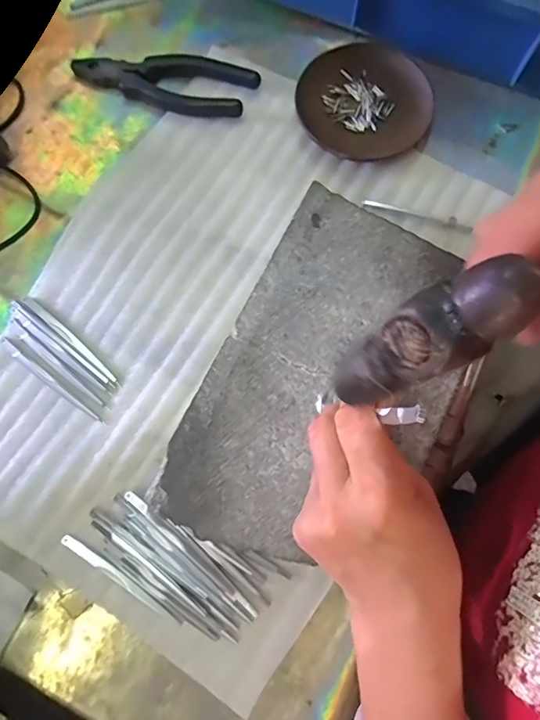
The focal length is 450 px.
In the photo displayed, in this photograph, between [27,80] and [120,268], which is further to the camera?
[27,80]

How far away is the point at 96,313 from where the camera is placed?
14.27 inches

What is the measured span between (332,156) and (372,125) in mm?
53

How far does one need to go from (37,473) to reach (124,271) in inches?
6.60

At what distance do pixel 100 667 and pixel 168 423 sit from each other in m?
0.175

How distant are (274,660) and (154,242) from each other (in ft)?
1.071

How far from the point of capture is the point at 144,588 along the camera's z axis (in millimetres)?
320

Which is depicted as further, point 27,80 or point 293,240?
point 27,80

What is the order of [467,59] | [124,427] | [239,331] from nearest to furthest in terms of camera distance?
[239,331], [124,427], [467,59]

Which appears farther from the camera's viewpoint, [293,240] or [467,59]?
[467,59]

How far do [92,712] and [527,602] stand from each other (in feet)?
0.962

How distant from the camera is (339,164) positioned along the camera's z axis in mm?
381

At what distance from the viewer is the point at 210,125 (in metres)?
0.399

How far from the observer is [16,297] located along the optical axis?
1.222 ft

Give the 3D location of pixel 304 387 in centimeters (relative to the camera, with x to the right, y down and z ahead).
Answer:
(2.2, 1.8, 29.6)

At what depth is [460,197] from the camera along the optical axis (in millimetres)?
386

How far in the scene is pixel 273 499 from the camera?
0.282 m

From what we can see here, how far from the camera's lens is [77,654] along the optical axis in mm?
316

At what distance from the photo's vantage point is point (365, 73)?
0.405 m

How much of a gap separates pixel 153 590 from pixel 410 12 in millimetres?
491

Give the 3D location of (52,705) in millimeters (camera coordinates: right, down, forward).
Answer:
(-150, 238, 312)

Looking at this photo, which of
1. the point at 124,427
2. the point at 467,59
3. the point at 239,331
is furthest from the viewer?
the point at 467,59

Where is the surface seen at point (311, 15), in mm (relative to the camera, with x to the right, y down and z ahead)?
(39, -321, 420)
